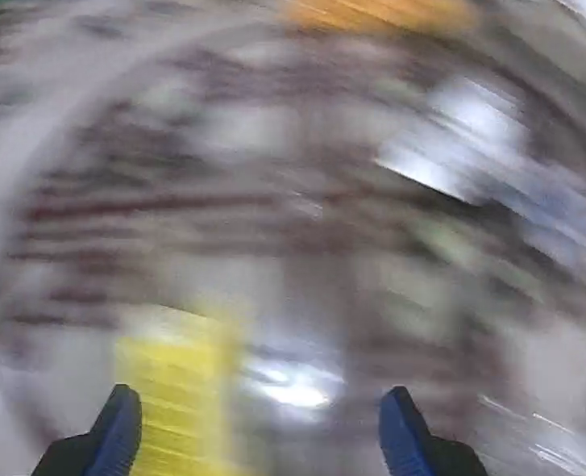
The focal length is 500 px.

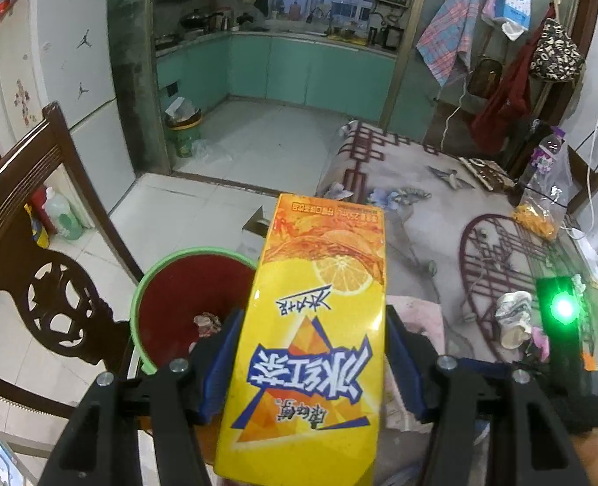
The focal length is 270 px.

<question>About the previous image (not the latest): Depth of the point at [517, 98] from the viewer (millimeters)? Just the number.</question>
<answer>364</answer>
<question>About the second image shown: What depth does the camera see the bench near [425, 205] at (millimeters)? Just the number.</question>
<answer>470</answer>
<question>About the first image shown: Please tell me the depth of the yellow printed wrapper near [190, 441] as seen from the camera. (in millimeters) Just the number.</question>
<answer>218</answer>
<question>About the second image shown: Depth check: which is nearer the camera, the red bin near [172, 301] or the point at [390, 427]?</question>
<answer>point at [390, 427]</answer>
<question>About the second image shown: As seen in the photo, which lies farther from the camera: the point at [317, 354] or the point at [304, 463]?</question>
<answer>point at [317, 354]</answer>
